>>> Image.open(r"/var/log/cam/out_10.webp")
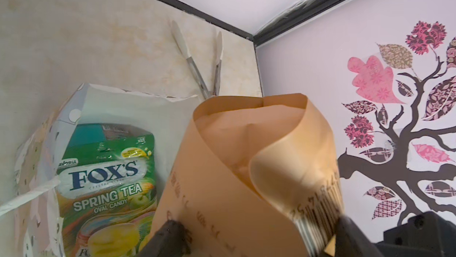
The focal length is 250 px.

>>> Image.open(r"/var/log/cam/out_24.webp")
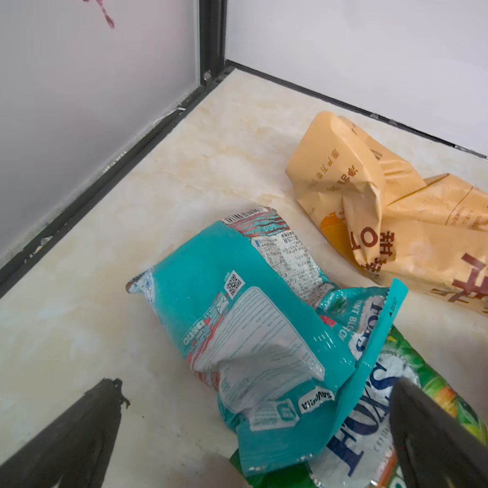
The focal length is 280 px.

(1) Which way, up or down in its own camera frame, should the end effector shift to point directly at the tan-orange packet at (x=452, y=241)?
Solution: up
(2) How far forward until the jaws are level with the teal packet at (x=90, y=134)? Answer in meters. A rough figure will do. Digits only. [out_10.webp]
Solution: 0.21
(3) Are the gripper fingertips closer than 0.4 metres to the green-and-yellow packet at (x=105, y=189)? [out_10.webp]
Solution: yes
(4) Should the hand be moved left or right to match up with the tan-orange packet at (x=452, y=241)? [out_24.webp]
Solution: right
